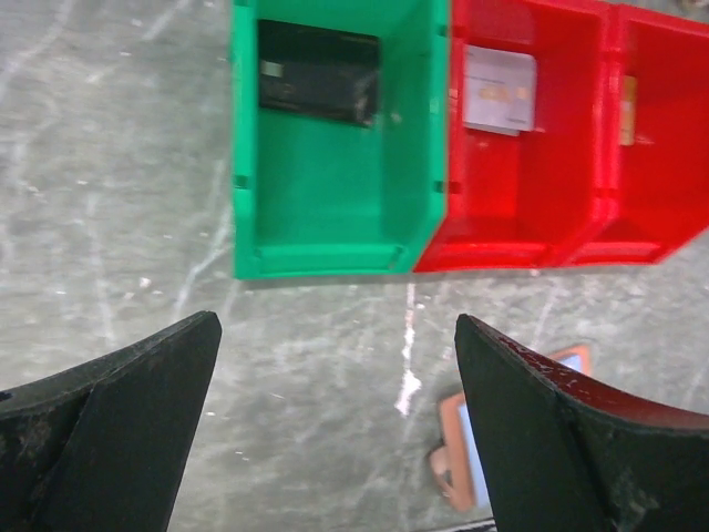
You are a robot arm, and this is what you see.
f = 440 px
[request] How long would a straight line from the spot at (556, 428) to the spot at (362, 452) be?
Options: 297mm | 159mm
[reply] 297mm
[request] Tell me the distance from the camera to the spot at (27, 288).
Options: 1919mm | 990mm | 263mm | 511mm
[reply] 263mm
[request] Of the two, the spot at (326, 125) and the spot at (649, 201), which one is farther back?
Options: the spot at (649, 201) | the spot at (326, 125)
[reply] the spot at (649, 201)
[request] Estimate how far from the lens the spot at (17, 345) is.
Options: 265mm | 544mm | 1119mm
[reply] 265mm
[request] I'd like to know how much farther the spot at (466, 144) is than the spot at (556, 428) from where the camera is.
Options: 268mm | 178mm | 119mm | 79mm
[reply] 268mm
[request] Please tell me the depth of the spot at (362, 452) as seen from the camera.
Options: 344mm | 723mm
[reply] 344mm
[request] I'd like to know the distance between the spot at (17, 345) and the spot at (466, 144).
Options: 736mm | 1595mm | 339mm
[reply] 339mm
